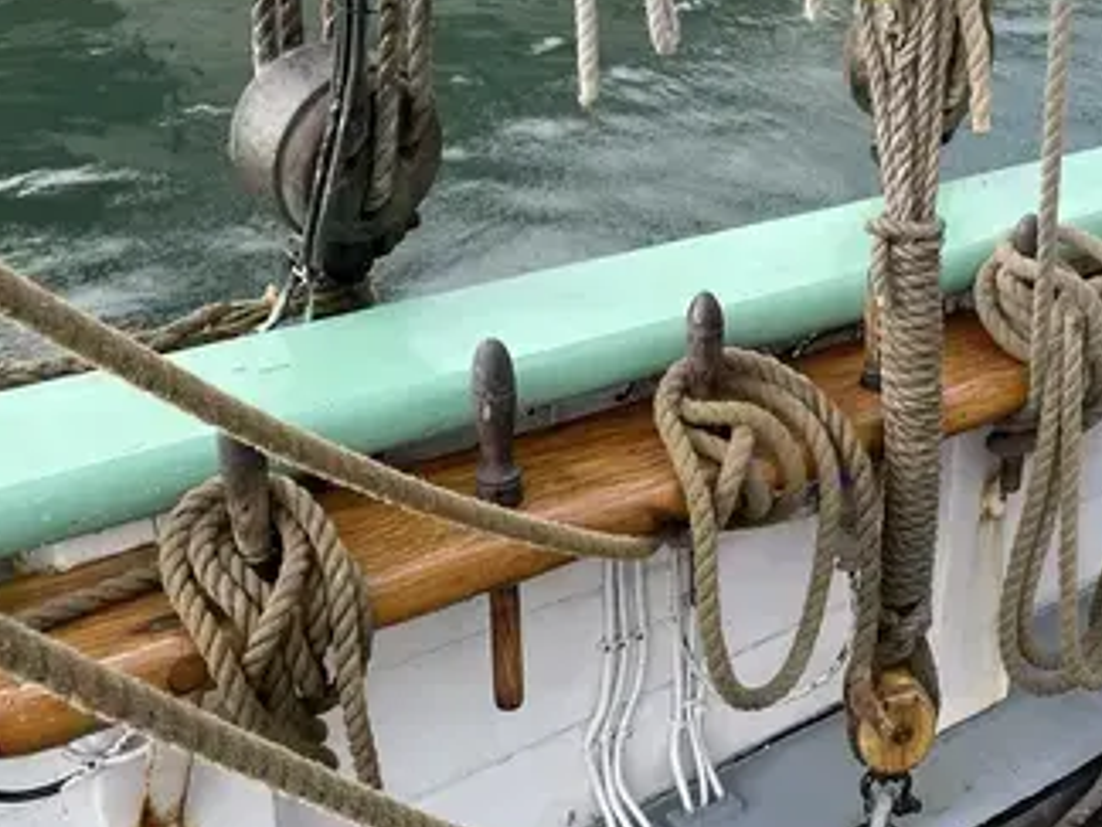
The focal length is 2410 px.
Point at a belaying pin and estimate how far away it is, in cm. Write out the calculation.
Position in the image: (498, 495)
Edge pixels: (491, 338), (508, 709)
Size in the image = sqrt((508 - 491)^2 + (709 - 338)^2) = 371 px
Real size ≈ 39.8 cm
Distance from the camera = focal length * real size / size in the image = 2410 * 39.8 / 371 = 258.5 cm
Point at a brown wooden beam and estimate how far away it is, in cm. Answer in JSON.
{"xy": [552, 474], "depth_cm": 269.1}
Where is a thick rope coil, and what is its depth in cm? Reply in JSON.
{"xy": [284, 644], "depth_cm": 237.6}
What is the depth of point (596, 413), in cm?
285.8
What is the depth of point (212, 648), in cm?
234.2
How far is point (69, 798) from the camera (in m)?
2.569
